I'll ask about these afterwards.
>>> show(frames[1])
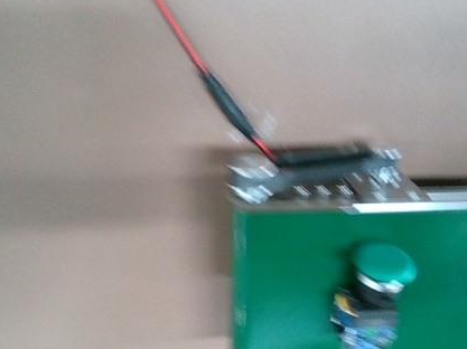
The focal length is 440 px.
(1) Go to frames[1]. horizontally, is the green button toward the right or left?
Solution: Right
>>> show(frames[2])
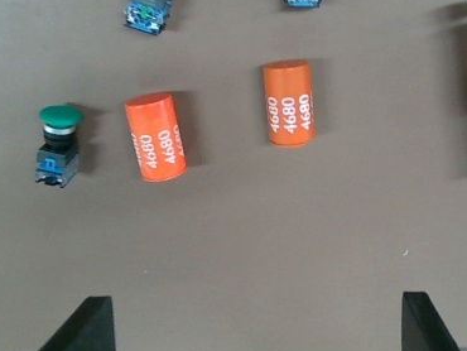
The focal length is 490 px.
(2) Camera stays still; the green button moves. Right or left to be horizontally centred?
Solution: Right
